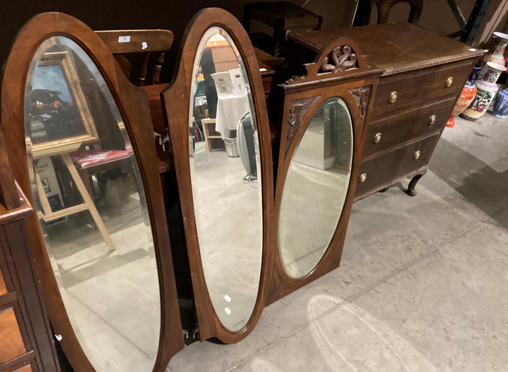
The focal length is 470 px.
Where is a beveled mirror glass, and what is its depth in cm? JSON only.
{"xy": [225, 177], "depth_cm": 164.4}
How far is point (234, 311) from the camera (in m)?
1.87
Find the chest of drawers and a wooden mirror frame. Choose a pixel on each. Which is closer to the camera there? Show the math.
Chest of drawers: at (399, 95), depth ≈ 209.6 cm
Wooden mirror frame: at (184, 166), depth ≈ 147.6 cm
Depths: 147.6 < 209.6
Closer to the camera: wooden mirror frame
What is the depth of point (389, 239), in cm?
255.5
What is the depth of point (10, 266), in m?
1.12
